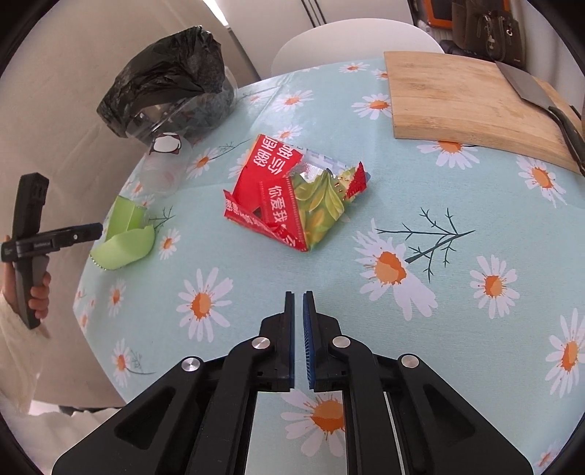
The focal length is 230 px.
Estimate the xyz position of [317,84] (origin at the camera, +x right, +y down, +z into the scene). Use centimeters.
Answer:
(4.0, -24.5, 28.6)

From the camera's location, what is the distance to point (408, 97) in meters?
0.177

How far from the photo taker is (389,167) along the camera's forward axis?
16.7 cm

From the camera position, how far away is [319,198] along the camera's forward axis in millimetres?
155

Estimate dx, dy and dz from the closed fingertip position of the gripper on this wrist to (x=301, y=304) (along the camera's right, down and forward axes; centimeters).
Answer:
(0.5, 0.4, 1.6)

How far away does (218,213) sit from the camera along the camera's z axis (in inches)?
8.68

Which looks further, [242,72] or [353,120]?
[242,72]

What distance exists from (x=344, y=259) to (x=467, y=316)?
9.1 centimetres

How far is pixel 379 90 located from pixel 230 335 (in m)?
0.319

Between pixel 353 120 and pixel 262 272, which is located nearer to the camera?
pixel 262 272

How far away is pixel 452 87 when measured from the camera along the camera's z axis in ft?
0.531

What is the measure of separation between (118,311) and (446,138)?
42.2 cm

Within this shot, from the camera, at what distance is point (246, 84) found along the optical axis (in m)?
1.100

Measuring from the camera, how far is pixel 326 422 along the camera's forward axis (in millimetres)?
102

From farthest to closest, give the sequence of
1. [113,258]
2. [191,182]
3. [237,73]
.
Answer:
[237,73] > [191,182] > [113,258]

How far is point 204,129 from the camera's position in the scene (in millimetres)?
322

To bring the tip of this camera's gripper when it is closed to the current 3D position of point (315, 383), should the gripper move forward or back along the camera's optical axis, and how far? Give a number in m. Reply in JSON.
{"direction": "back", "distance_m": 0.066}

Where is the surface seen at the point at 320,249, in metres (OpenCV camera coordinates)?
(0.020, 0.004, 0.159)

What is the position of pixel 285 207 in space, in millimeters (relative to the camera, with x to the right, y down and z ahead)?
(-4, -26, 165)

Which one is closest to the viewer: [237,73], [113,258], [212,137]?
[113,258]

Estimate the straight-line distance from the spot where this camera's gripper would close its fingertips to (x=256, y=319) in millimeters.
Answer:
39

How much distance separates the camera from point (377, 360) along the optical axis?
69mm

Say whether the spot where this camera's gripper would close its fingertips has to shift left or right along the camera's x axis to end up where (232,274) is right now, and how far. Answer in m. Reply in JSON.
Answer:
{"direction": "left", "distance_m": 0.049}

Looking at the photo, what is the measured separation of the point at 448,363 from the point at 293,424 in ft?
0.329

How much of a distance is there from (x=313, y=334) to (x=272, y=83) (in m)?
0.445

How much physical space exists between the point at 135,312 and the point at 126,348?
1.85 inches

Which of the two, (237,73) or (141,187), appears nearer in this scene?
(141,187)
